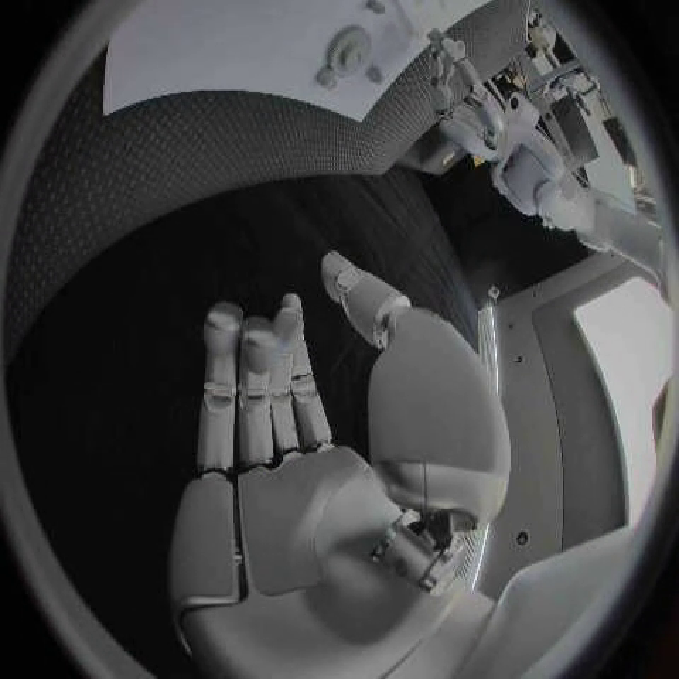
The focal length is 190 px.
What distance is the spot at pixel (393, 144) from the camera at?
Estimated at 0.459 m.
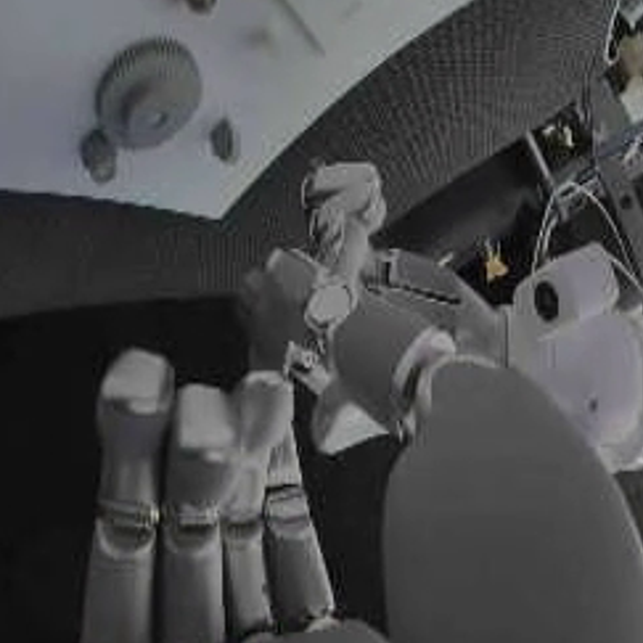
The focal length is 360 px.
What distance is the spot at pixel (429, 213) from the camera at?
Estimated at 1.417 m.
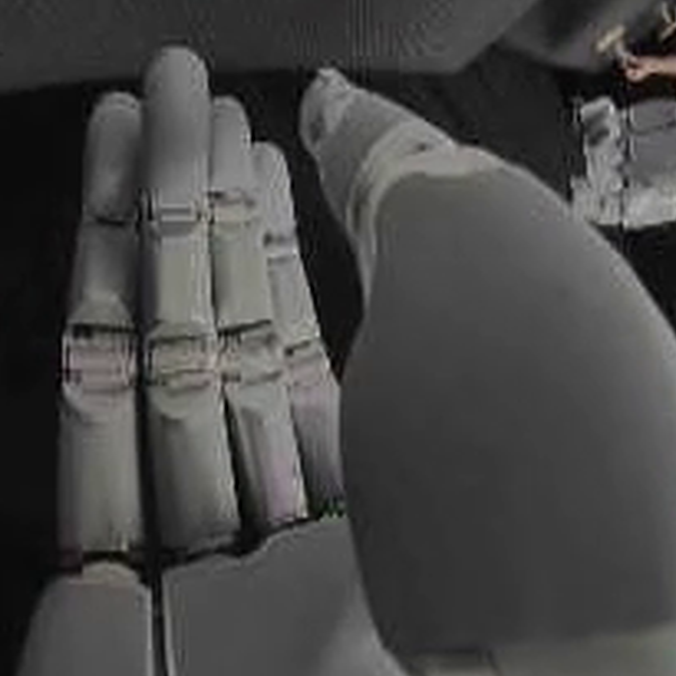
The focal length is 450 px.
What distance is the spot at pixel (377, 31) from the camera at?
Estimated at 0.476 m.
